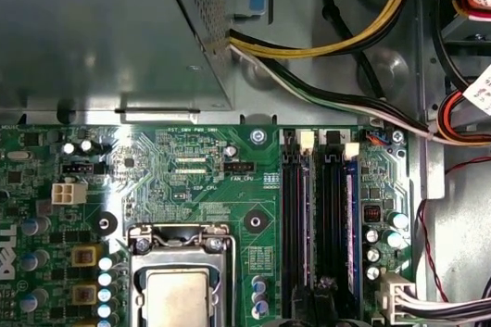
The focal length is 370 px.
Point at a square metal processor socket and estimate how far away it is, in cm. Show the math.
Pixel: (177, 293)
Endpoints: (144, 303), (209, 303)
Size in the image = 209 - 144 = 65 px
Physical size ≈ 3.1 cm
Depth = focal length * physical size / size in the image = 370 * 3.1 / 65 = 17.6 cm
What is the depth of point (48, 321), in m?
0.177
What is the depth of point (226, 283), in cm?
18.0
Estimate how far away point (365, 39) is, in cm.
15.3
